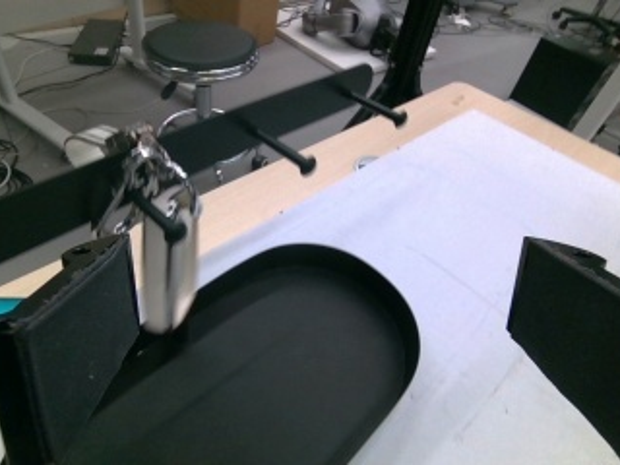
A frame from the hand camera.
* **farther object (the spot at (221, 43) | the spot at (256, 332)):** spot at (221, 43)
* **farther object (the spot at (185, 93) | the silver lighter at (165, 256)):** spot at (185, 93)
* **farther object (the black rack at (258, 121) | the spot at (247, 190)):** spot at (247, 190)
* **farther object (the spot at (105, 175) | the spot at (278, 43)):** spot at (278, 43)
